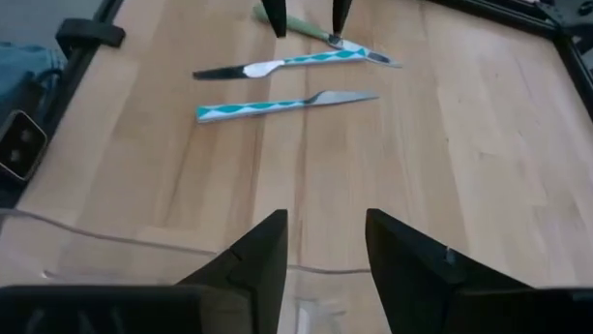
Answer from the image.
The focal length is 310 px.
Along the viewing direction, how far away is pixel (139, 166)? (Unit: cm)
28.3 cm.

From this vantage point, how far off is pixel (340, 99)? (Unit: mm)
385 mm.

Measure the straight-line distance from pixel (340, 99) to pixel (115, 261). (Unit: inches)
11.4 in.

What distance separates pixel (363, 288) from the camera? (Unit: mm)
285 mm.

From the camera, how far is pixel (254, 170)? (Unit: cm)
31.0 cm.

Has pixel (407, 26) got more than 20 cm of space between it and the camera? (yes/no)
Yes.

